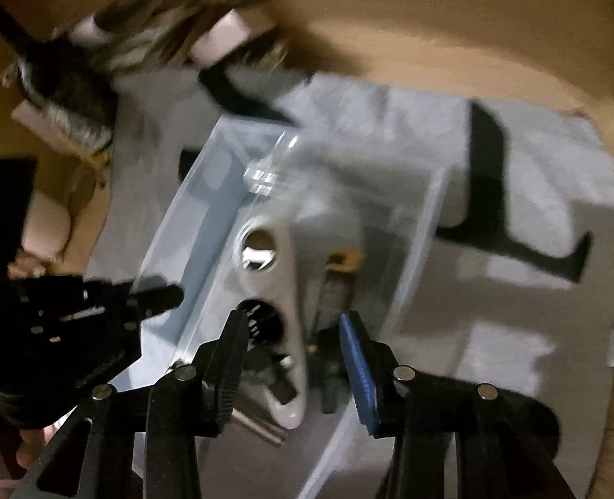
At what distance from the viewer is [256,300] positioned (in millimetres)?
187

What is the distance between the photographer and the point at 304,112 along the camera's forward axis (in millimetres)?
259

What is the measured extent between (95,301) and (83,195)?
0.305 meters

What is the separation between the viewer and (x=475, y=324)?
181 millimetres

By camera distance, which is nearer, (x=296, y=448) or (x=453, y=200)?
(x=296, y=448)

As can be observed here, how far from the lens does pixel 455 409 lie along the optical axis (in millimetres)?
64

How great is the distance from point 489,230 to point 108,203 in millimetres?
432

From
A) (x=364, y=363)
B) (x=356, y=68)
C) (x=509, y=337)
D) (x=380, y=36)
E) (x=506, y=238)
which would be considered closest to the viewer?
(x=364, y=363)

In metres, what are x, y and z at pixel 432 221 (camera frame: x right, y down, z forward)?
(0.067, -0.015, 0.141)

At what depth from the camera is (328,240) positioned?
22.6 centimetres

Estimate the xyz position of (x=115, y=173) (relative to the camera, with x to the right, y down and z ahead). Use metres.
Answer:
(-0.224, -0.091, 0.274)

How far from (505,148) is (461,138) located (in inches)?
1.81

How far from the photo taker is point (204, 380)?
74 mm

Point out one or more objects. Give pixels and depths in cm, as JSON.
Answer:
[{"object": "bin", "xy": [189, 239], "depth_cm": 20.3}]

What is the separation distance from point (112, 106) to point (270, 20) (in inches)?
7.80

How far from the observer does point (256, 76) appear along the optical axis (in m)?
0.238

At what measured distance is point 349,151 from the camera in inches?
6.66

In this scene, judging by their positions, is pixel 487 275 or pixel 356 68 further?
pixel 356 68
